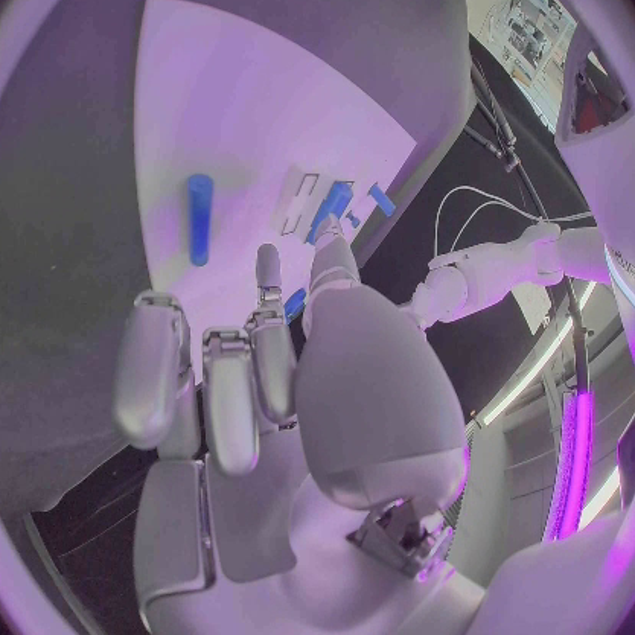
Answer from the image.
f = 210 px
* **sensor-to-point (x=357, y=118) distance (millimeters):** 142
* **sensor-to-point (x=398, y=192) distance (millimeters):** 427
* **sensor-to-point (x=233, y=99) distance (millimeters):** 71
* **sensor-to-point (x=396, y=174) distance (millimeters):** 326
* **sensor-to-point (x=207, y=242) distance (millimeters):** 111
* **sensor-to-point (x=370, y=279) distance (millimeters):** 922
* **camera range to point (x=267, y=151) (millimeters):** 111
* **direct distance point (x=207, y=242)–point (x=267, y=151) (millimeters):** 59
